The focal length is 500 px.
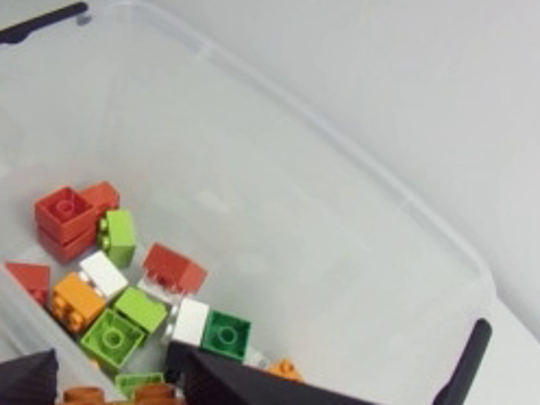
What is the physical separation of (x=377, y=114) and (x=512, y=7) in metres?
0.19

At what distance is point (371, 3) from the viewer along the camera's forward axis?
46.5 centimetres

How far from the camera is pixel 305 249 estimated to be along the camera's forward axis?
300mm

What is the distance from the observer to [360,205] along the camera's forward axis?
0.27m

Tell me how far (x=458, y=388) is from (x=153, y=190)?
0.25m

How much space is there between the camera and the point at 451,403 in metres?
0.18

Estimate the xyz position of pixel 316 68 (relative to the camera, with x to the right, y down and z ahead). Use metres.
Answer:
(0.057, -0.146, 0.536)

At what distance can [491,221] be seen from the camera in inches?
19.80

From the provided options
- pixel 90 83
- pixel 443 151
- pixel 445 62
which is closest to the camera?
pixel 90 83

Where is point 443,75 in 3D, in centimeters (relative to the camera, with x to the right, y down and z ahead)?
(17.7, -12.4, 46.2)

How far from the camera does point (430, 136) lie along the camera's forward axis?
0.50 m

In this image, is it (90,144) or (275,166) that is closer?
(275,166)

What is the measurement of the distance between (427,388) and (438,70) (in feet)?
1.14

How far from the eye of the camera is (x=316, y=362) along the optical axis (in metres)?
0.34

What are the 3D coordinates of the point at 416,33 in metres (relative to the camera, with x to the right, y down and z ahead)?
(0.152, -0.162, 0.455)

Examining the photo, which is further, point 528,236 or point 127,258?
point 528,236

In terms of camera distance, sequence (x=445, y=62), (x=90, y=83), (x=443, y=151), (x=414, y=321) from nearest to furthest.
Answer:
(x=414, y=321)
(x=90, y=83)
(x=445, y=62)
(x=443, y=151)

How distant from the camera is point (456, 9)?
42.1 centimetres

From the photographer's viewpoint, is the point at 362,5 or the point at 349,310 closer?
the point at 349,310

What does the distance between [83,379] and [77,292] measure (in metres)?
0.18

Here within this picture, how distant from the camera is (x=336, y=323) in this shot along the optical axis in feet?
1.02

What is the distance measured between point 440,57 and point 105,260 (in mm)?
362
